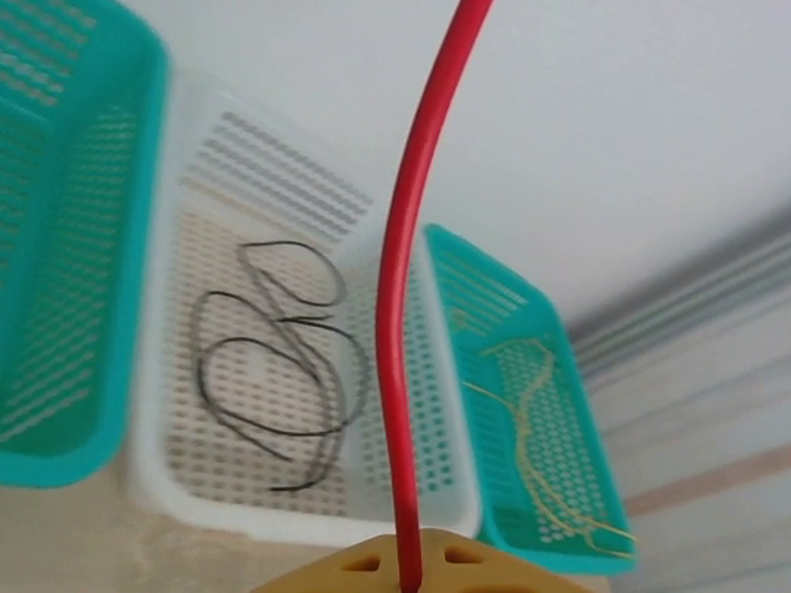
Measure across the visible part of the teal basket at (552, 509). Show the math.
Physical size ≈ 35.5 cm
Opposite edges: (461, 238), (567, 570)
Size in pixels = √((567 - 461)² + (570 - 238)²) = 349 px
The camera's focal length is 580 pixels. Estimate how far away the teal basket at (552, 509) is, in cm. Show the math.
Distance = focal length × physical size / size in pixels = 580 × 35.5 / 349 = 59.0 cm
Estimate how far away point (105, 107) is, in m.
0.423
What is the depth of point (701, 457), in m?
0.790
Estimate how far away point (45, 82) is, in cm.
41.9
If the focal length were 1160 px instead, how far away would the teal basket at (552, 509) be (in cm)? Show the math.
Distance = focal length × physical size / size in pixels = 1160 × 35.5 / 349 = 118.0 cm
